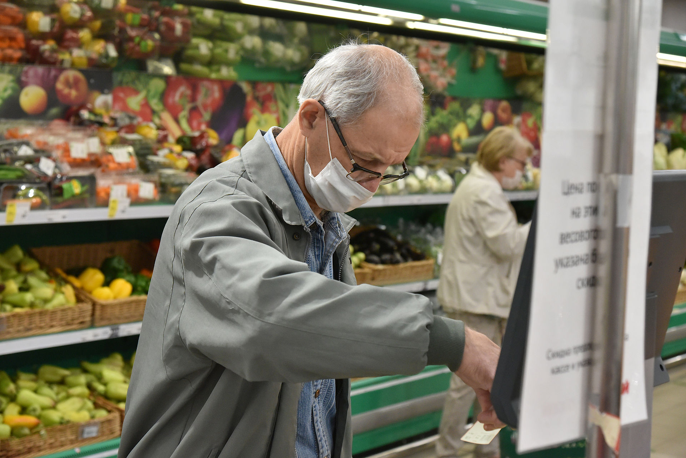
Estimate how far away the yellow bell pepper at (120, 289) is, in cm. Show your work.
Edge pixels: (109, 287), (132, 287)
Actual size ≈ 11.6 cm
Size in pixels = 132 − 109 = 23 px
Focal length ≈ 610 px
Distance from the camera = focal length × actual size / size in pixels = 610 × 11.6 / 23 = 307.7 cm
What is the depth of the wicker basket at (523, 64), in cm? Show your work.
Edge pixels: (505, 64), (543, 68)
Actual size ≈ 32.6 cm
Size in pixels = √((543 − 505)² + (68 − 64)²) = 38 px
Distance from the camera = focal length × actual size / size in pixels = 610 × 32.6 / 38 = 523.3 cm
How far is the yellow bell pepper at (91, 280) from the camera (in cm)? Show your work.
Edge pixels: (81, 285), (102, 272)
Actual size ≈ 12.4 cm
Size in pixels = √((102 − 81)² + (285 − 272)²) = 25 px
Distance from the camera = focal length × actual size / size in pixels = 610 × 12.4 / 25 = 302.6 cm
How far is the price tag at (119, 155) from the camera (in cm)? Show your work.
Edge pixels: (108, 151), (129, 151)
Actual size ≈ 10.1 cm
Size in pixels = 129 − 108 = 21 px
Distance from the camera = focal length × actual size / size in pixels = 610 × 10.1 / 21 = 293.4 cm
